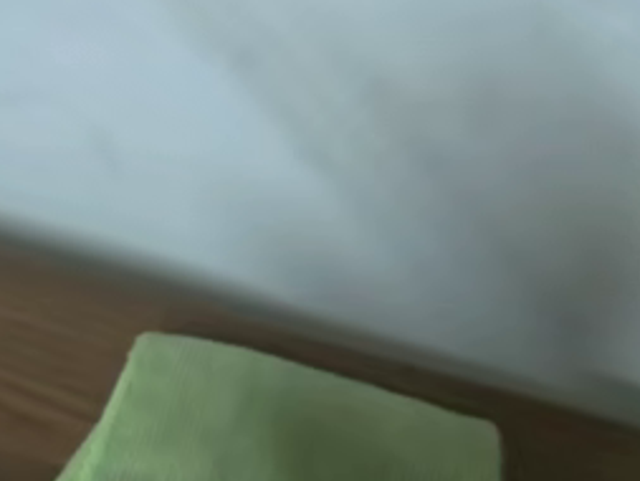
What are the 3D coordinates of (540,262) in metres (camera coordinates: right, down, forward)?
(0.070, 0.007, 0.278)

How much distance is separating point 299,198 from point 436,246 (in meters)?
0.049

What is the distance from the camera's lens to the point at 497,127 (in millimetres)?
249

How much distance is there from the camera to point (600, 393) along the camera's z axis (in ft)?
1.027

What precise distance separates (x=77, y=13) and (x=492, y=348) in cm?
18.6

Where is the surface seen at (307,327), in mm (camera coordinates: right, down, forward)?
(-6, 36, 336)

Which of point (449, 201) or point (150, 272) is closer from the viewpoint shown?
point (449, 201)

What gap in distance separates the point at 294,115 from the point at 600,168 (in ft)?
0.301

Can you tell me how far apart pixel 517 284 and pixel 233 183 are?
4.05 inches

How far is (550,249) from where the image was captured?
27.3cm

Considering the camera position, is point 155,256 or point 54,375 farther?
point 155,256

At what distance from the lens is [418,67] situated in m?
0.238

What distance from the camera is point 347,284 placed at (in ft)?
1.019

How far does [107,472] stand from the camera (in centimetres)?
24.9

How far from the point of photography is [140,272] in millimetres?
348

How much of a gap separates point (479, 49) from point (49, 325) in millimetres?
196

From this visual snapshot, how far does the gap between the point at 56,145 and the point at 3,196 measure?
5.1 centimetres

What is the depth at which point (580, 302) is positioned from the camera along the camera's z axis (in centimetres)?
28.4

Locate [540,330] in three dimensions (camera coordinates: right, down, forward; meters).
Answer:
(0.076, 0.032, 0.297)

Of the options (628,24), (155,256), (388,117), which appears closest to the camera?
(628,24)

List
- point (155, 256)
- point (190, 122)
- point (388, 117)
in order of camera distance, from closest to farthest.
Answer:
point (388, 117)
point (190, 122)
point (155, 256)

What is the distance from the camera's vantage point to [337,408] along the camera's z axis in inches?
11.48
